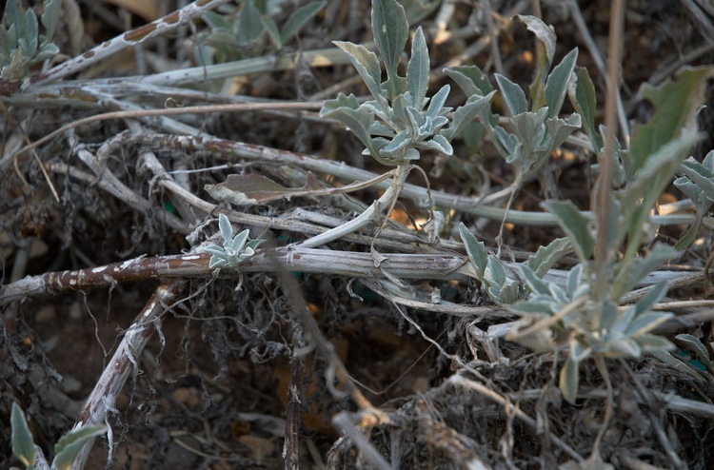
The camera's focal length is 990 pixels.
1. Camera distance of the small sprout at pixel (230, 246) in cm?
42.2 centimetres.
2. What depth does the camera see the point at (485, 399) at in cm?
38.3 centimetres.
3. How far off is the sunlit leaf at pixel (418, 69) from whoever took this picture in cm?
42.0 centimetres.
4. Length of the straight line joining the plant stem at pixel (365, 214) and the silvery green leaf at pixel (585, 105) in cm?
10.8 centimetres.
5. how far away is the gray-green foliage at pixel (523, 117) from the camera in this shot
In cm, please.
42.2 centimetres.
